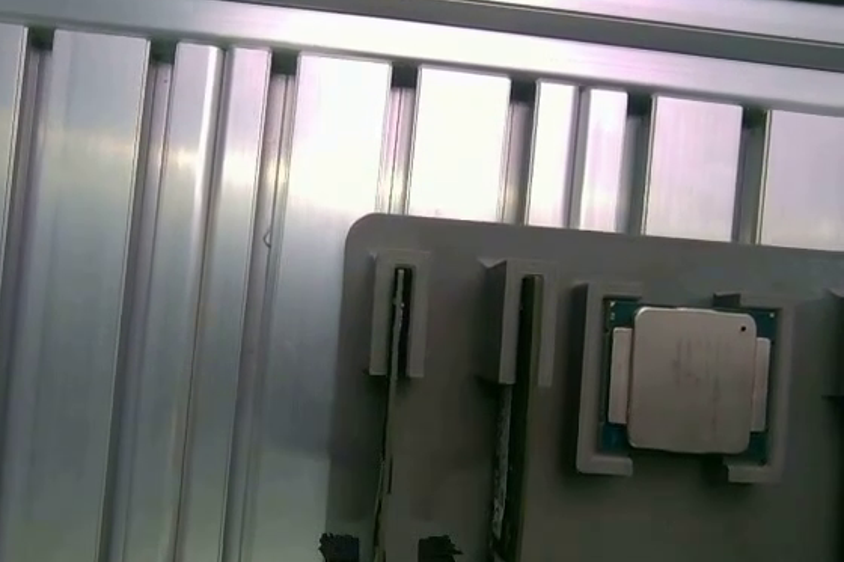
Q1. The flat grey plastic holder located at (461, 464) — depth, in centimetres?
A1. About 18.6 centimetres from the camera.

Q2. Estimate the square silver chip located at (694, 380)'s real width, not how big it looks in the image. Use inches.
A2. I'd put it at 1.5 inches.

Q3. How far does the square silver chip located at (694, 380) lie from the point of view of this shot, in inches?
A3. It's 6.9 inches away.

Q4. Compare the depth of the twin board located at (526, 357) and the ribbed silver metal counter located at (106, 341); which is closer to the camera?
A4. That would be the twin board.

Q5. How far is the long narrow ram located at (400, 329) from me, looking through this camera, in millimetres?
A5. Somewhere near 166 millimetres.

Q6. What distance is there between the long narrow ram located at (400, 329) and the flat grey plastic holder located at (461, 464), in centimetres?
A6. They're about 5.1 centimetres apart.

